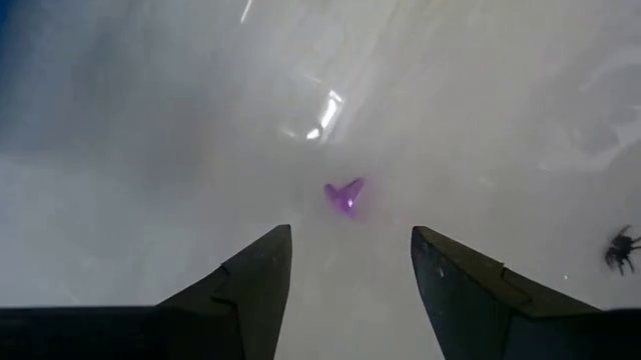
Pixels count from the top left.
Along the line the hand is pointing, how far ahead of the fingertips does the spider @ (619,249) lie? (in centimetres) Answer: roughly 10.2 centimetres
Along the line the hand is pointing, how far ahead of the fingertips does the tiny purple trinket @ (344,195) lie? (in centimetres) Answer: roughly 6.3 centimetres
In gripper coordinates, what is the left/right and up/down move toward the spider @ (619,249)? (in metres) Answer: right: 0.199 metres / down: 0.066 metres
